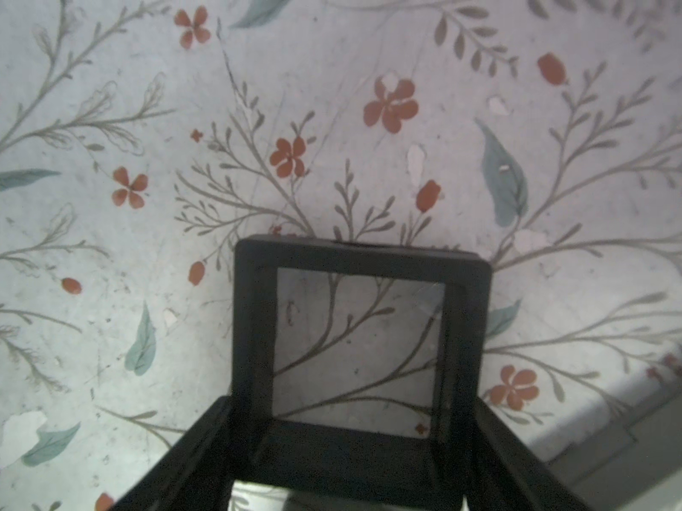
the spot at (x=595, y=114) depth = 84 millimeters
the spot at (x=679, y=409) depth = 85 millimeters
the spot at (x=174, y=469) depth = 63 millimeters
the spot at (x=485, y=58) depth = 86 millimeters
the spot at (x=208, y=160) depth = 98 millimeters
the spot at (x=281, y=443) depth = 98 millimeters
